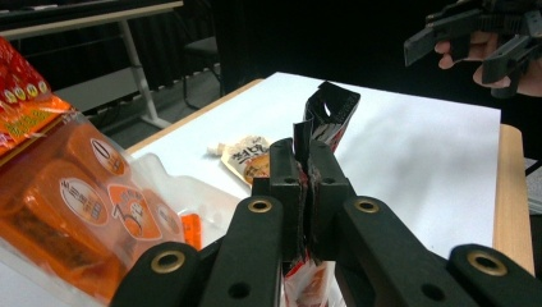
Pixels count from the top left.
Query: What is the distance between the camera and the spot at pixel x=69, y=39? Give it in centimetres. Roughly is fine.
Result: 157 cm.
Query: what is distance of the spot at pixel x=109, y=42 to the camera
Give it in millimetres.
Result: 1747 mm.
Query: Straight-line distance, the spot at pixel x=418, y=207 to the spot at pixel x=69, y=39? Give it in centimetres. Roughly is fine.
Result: 196 cm.
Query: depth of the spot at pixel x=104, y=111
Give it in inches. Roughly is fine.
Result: 82 in.
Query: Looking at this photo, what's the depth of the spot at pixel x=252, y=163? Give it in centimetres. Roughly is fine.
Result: 40 cm.
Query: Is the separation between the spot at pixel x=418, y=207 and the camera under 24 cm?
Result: No.
